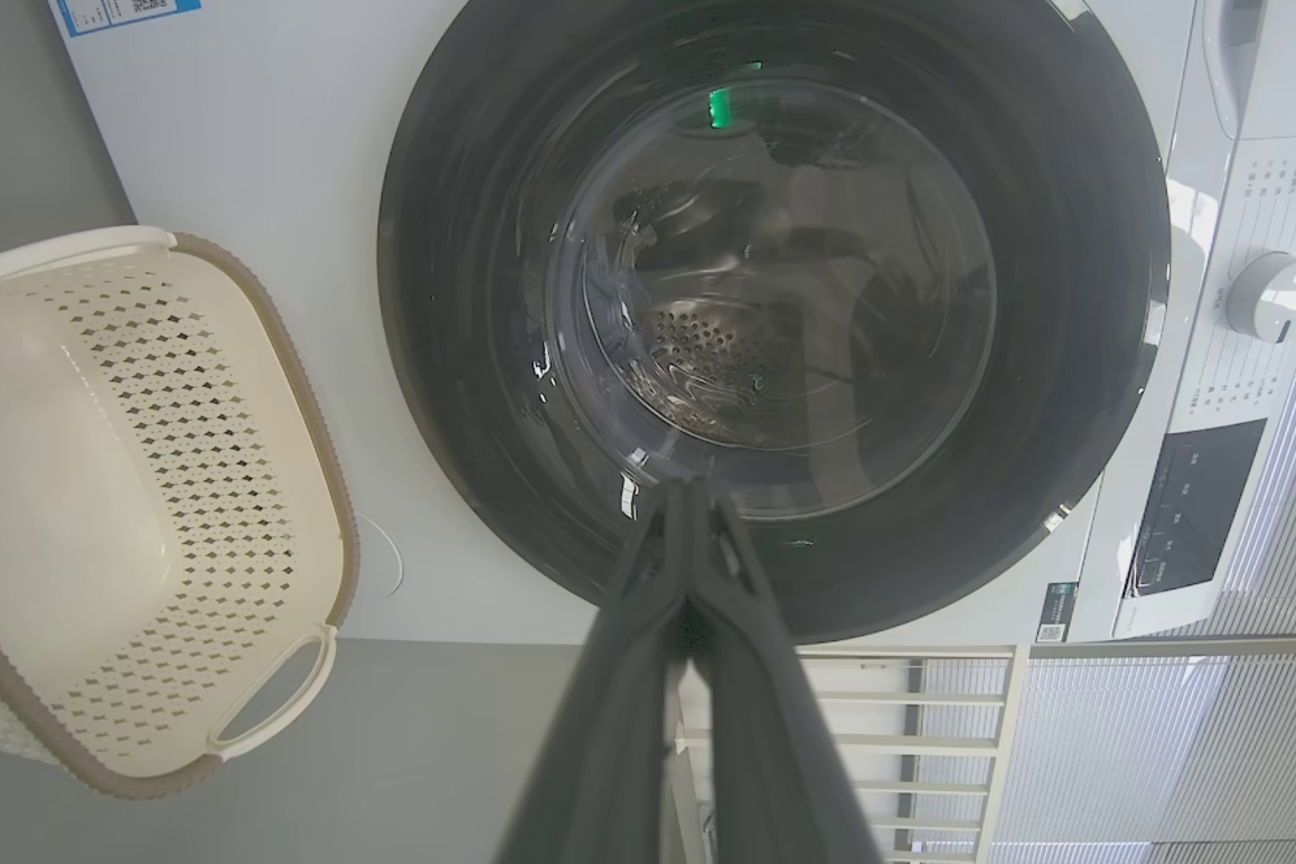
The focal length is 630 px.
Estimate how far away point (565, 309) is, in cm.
45.6
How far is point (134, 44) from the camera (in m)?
0.394
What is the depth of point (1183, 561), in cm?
46.1
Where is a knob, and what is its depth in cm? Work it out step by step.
Position in the image: (1274, 302)
Edge pixels: (1262, 339), (1290, 255)
Size in pixels = √((1290 - 1262)² + (339 - 255)²) = 89 px
Actual size ≈ 5.2 cm
Distance from the camera = focal length · actual size / size in pixels = 630 · 5.2 / 89 = 36.8 cm
